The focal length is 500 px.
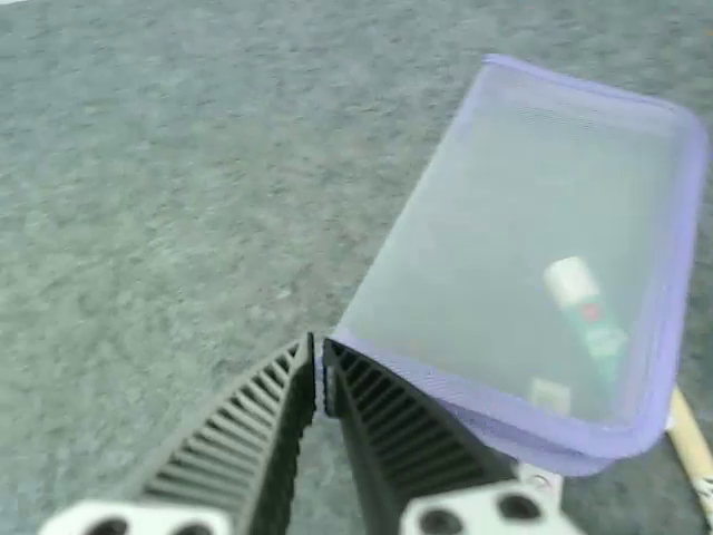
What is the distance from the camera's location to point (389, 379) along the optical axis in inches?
4.57

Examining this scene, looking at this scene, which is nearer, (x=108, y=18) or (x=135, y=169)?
(x=135, y=169)

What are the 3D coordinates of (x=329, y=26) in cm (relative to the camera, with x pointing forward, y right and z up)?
(35.5, -1.7, 17.0)

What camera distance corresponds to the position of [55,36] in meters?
0.36

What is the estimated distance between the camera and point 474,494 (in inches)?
3.00

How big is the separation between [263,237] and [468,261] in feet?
0.35

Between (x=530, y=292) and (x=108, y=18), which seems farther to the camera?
(x=108, y=18)

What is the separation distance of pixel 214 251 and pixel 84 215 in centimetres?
8.0

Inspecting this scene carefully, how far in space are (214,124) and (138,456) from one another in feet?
0.64

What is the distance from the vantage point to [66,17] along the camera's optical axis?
0.37 metres

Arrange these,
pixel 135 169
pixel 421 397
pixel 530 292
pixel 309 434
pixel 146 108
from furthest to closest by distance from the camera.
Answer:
pixel 146 108 → pixel 135 169 → pixel 530 292 → pixel 309 434 → pixel 421 397

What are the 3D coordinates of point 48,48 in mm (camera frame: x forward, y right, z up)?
(352, -214, 154)

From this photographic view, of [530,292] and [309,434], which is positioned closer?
[309,434]

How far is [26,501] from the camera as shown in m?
0.21

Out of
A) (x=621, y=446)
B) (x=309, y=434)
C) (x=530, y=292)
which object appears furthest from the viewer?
(x=530, y=292)

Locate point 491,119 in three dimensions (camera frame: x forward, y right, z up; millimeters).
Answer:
(308, 84, 90)

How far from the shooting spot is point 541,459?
17.4cm

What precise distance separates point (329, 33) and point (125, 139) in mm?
155

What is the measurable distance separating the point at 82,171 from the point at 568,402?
0.29 metres

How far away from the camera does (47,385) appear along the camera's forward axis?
233 mm

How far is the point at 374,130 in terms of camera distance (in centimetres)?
30.5

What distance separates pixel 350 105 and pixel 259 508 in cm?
27.5

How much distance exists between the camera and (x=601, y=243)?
0.856ft
